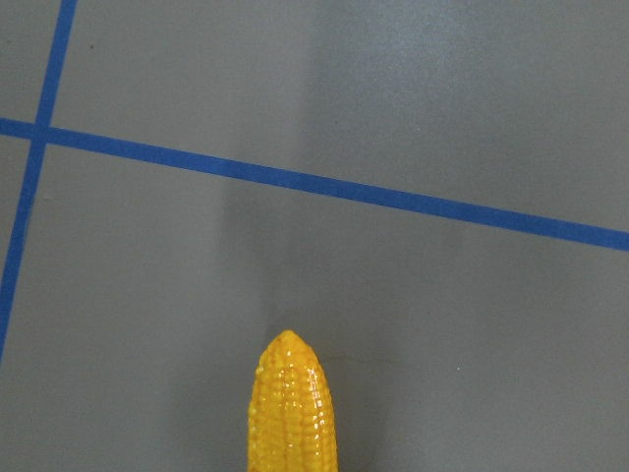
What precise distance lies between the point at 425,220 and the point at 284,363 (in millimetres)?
109

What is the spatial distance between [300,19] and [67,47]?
142 mm

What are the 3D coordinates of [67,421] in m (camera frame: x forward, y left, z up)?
(0.270, 0.148, -0.112)

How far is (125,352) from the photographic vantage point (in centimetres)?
26.8

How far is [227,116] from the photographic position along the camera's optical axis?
0.265 m

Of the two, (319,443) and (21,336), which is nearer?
(319,443)

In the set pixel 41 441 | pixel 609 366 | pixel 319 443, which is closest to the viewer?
pixel 319 443

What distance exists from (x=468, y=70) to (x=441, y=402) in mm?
186

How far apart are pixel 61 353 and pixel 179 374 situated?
0.074 m

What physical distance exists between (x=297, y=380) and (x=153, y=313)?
0.099 meters

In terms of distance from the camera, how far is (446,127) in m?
0.254

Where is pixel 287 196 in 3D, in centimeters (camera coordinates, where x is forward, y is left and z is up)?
(26.1, 1.6, 2.2)

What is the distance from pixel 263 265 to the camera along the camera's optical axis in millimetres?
262

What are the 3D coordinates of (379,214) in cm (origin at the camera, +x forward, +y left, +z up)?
(25.6, -3.7, 1.1)

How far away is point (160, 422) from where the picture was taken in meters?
0.266

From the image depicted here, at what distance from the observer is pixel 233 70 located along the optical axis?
0.869 ft

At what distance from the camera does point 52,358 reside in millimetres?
272

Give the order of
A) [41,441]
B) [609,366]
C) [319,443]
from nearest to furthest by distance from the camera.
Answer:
[319,443] < [609,366] < [41,441]

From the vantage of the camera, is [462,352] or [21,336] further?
[21,336]

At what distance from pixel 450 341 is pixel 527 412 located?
56mm

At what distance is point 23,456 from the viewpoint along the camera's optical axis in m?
0.272

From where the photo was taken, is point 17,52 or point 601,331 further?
point 17,52

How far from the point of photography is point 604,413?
24.5 centimetres
